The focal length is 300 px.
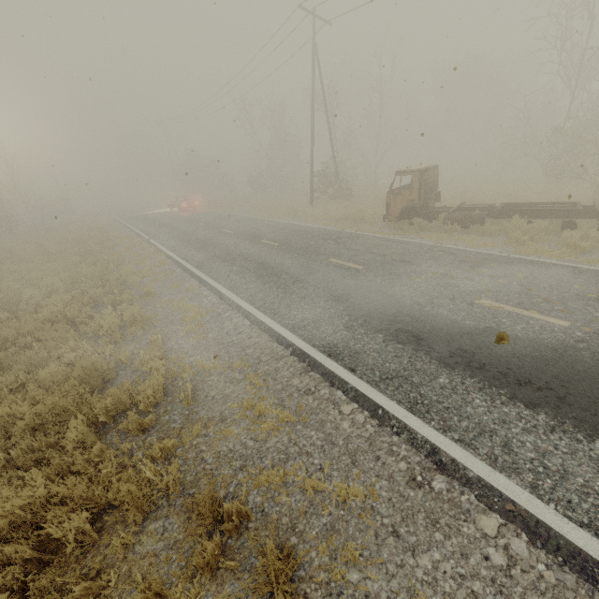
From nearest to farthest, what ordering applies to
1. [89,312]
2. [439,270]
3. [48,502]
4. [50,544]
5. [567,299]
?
[50,544]
[48,502]
[567,299]
[439,270]
[89,312]

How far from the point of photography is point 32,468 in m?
4.32

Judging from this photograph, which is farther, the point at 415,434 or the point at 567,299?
the point at 567,299

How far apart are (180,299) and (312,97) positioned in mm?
18478

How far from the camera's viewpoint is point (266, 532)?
312 centimetres

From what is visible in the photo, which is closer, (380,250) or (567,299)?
(567,299)

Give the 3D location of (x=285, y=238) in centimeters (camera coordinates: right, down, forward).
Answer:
(-63, -287, 1400)

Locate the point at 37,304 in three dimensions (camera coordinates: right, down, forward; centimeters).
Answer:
(-893, 18, 1023)

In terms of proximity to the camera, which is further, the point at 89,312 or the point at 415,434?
the point at 89,312

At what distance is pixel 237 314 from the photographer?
307 inches

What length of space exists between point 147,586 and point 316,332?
4.35 meters

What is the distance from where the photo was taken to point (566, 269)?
7547 mm

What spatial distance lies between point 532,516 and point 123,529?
4246mm

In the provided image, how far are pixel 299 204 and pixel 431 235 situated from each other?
15.4 meters

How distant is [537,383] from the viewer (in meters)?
4.18

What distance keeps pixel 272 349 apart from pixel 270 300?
6.82 feet

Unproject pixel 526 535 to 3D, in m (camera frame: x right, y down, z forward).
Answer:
(2.11, 2.20, 2.79)

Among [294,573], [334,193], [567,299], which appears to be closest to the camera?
[294,573]

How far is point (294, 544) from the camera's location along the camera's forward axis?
299 cm

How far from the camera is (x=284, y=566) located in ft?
8.32

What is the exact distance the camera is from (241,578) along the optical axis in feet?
9.14

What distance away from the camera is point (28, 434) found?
4586 mm
